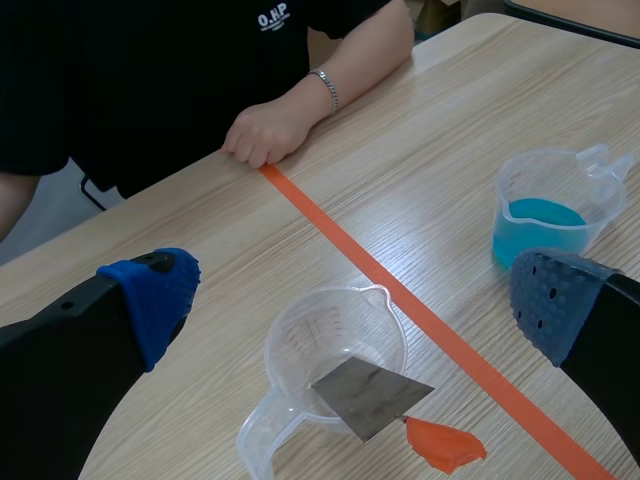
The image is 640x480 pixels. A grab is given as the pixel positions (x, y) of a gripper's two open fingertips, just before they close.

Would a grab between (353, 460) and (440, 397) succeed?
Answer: Yes

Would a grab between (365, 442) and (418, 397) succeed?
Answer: No

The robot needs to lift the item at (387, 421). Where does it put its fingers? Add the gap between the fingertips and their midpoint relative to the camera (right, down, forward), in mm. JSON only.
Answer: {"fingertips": [[350, 328], [423, 439]], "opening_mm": 79, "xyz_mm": [37, 79, 238]}

